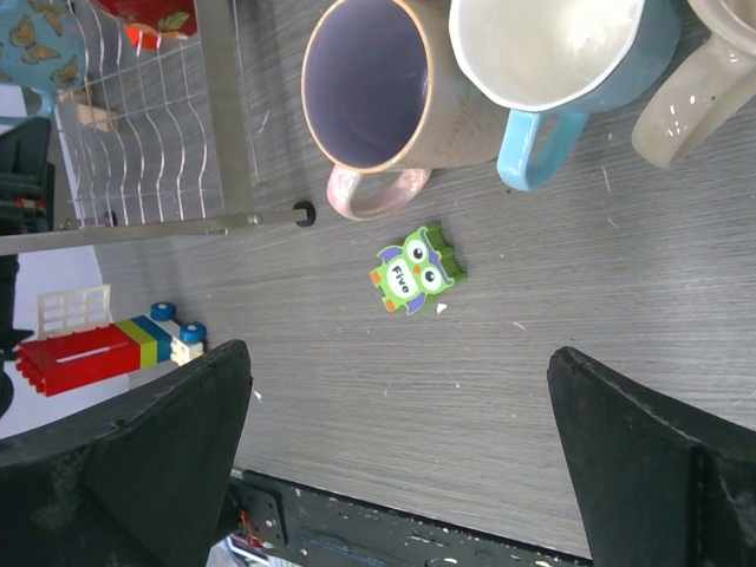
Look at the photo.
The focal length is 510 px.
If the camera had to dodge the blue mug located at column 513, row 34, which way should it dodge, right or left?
Left
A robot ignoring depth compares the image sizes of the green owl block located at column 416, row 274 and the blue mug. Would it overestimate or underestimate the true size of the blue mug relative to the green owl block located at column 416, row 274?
Overestimate
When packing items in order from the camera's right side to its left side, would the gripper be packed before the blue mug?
No
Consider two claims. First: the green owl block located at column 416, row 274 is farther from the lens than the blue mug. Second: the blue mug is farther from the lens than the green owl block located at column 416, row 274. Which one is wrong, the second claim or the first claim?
The second claim
